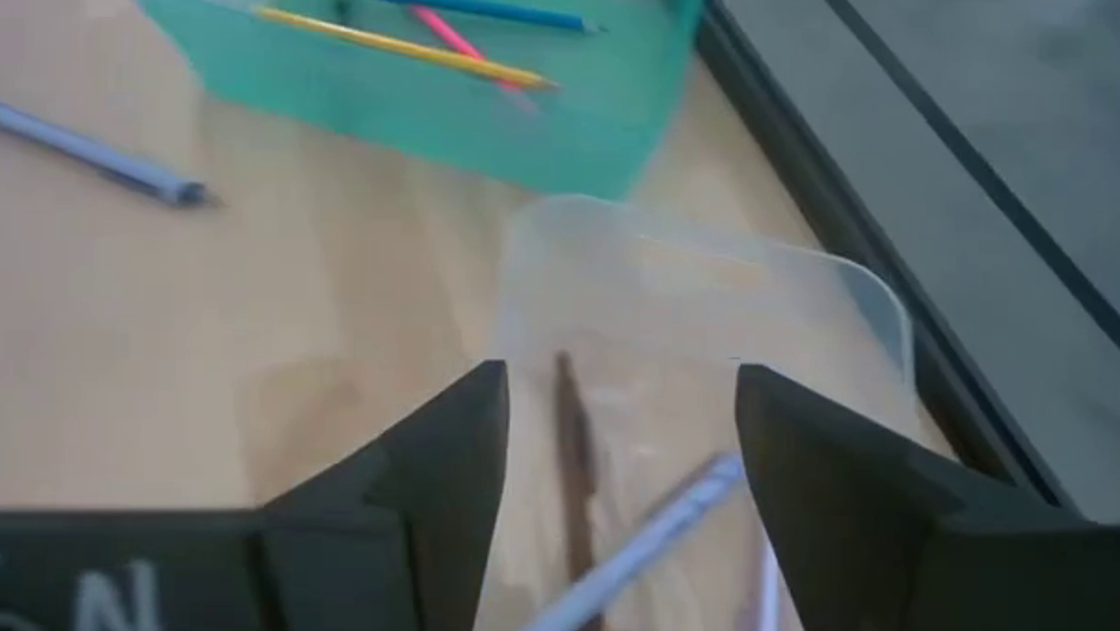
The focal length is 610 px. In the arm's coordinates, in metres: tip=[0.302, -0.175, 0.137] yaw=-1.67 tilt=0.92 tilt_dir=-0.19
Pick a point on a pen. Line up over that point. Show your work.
Pen: pixel (142, 175)
Where the gripper would land: (542, 551)
Error right in the picture ≈ -0.195 m
Error up in the picture ≈ 0.159 m
Picture right, in the arm's axes = (cos(yaw), sin(yaw)) = (cos(-1.67), sin(-1.67)) = (-0.099, -0.995)
Picture up, in the arm's axes = (-sin(yaw), cos(yaw)) = (0.995, -0.099)
Move = error right · picture right + error up · picture up = -0.195 · (-0.099, -0.995) + 0.159 · (0.995, -0.099) = (0.178, 0.178) m
Target = tip + move = (0.302, -0.175) + (0.178, 0.178) = (0.480, 0.003) m
Length of the move = √(0.178² + 0.178²) = 0.252 m
Already lined up (within 0.02 m)? 0.252 ≥ 0.02, so no
